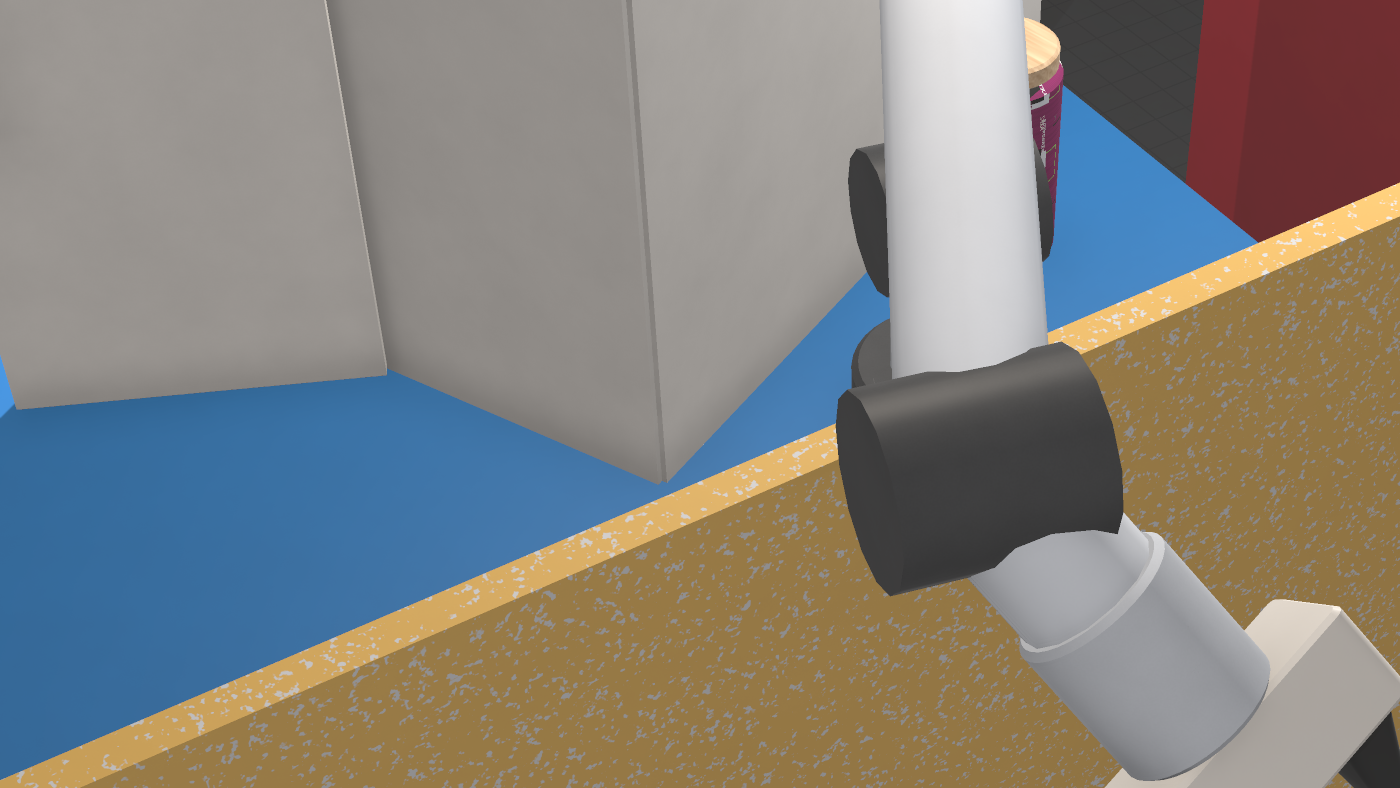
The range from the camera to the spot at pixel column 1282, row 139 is 2.1 metres.
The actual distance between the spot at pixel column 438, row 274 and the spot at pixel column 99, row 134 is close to 0.2 metres.
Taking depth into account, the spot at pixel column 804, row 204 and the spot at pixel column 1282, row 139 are 0.8 metres apart.
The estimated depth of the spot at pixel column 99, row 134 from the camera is 1.4 metres.
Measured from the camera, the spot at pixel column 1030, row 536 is 1.0 metres away.
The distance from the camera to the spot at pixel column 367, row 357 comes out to 1.5 metres.
